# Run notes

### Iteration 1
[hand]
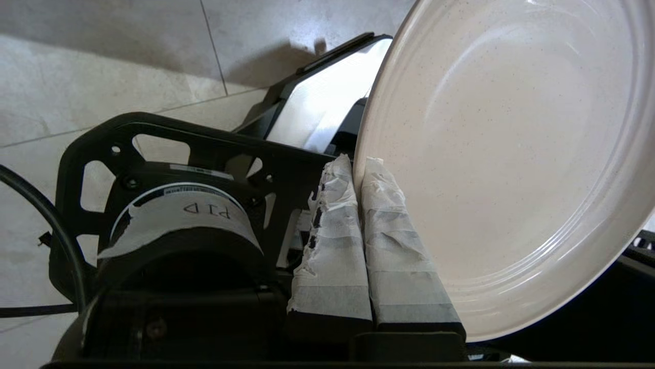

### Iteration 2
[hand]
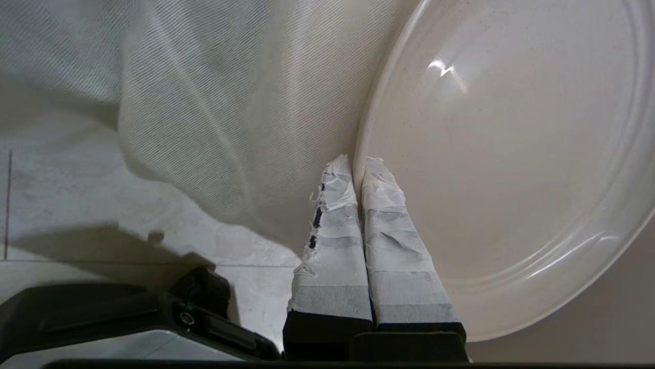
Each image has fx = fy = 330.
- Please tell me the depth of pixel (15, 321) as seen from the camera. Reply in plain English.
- The distance between the lens and pixel (15, 321) is 42.7 cm.
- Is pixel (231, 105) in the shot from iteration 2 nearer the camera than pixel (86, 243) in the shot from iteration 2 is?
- yes
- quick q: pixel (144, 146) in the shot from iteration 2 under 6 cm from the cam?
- no
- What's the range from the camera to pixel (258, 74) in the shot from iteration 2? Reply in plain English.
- Seen from the camera, pixel (258, 74) in the shot from iteration 2 lies at a depth of 12.3 cm.
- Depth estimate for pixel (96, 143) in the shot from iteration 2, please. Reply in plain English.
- Seen from the camera, pixel (96, 143) in the shot from iteration 2 lies at a depth of 51.8 cm.
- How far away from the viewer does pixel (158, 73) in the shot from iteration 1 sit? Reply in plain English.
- Judging by eye, pixel (158, 73) in the shot from iteration 1 is 60.3 cm from the camera.
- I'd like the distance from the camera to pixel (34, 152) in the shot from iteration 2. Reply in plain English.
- Pixel (34, 152) in the shot from iteration 2 lies at roughly 49.6 cm from the camera.
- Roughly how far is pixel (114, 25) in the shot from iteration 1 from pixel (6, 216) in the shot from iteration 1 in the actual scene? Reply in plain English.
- The distance of pixel (114, 25) in the shot from iteration 1 from pixel (6, 216) in the shot from iteration 1 is about 39.7 cm.
